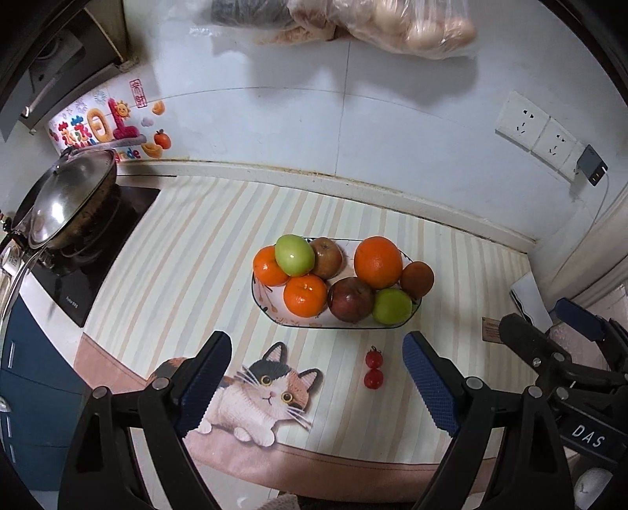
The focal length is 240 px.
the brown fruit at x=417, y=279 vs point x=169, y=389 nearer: point x=169, y=389
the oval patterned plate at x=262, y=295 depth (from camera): 37 cm
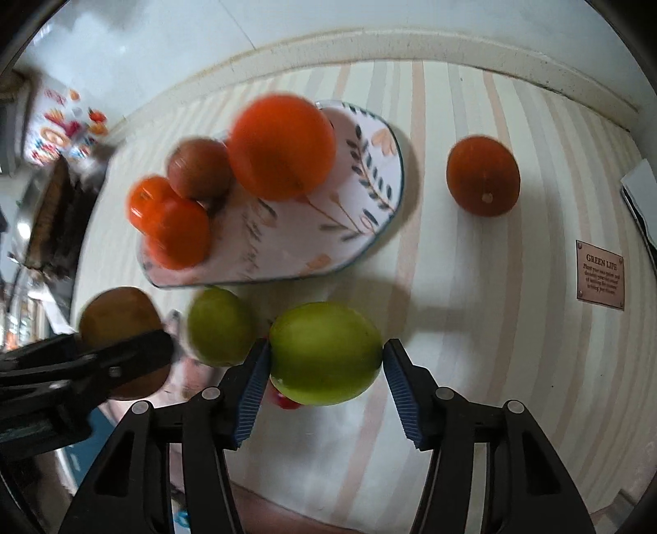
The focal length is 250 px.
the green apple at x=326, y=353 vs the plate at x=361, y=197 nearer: the green apple
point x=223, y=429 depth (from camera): 6 cm
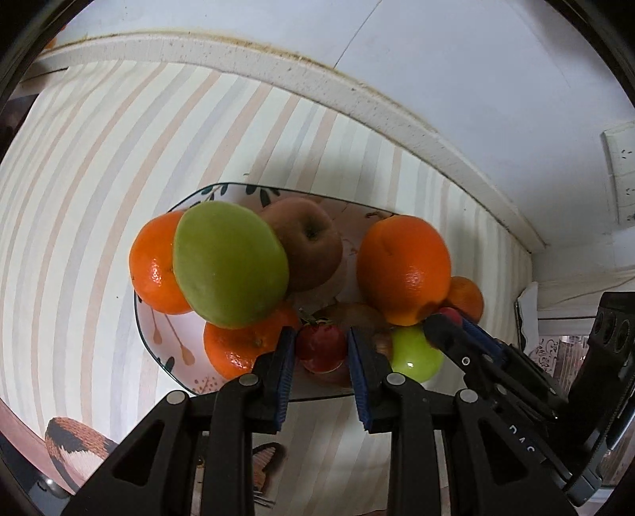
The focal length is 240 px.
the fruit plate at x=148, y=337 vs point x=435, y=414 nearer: point x=435, y=414
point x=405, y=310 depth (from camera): 16 cm
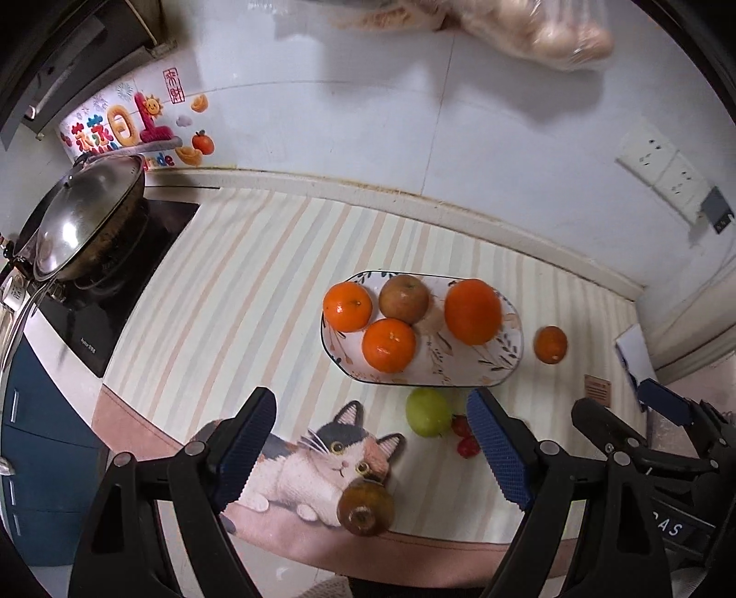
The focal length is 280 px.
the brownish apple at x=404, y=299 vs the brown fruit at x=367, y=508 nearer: the brown fruit
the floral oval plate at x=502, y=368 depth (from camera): 35 cm
